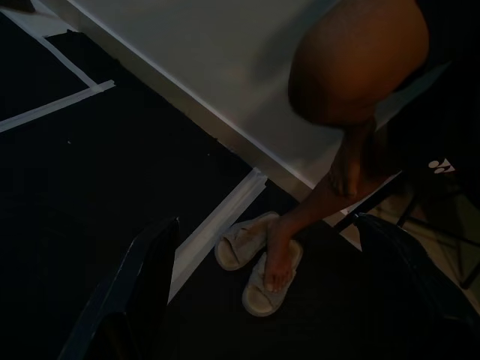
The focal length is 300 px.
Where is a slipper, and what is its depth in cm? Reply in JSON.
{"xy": [237, 247], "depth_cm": 92.1}
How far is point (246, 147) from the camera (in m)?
1.144
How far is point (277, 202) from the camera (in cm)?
112.7
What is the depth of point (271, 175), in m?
1.157
